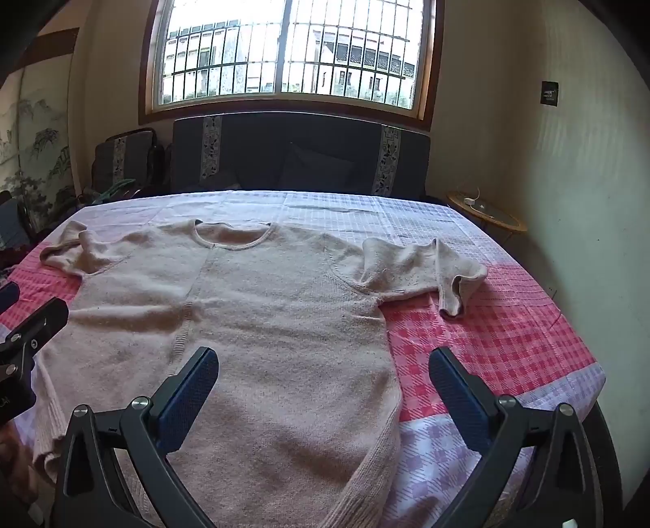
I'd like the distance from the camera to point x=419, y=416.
~0.21 m.
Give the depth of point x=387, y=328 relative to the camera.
~0.31 m.
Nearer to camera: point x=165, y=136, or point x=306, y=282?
Point x=306, y=282.
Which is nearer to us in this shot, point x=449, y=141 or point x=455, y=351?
Point x=455, y=351.
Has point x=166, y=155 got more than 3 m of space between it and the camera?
No.
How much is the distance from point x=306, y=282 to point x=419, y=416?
~0.22 m.
